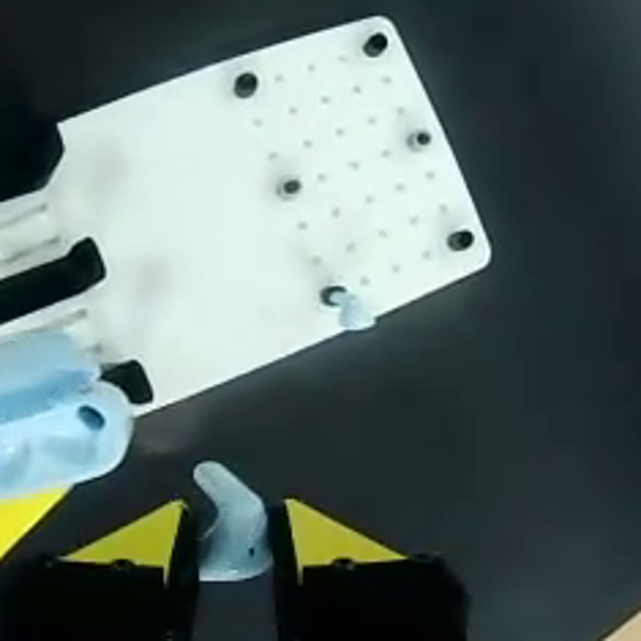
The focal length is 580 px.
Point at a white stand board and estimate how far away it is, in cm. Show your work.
Pixel: (238, 186)
Endpoints: (138, 93), (250, 372)
Apparent size = sqrt((250 - 138)^2 + (372 - 93)^2) = 301 px
Actual size: about 15.8 cm
Depth = focal length * actual size / apparent size = 580 * 15.8 / 301 = 30.4 cm
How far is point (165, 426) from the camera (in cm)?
29.6
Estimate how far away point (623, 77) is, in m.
0.333
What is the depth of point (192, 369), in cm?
29.2
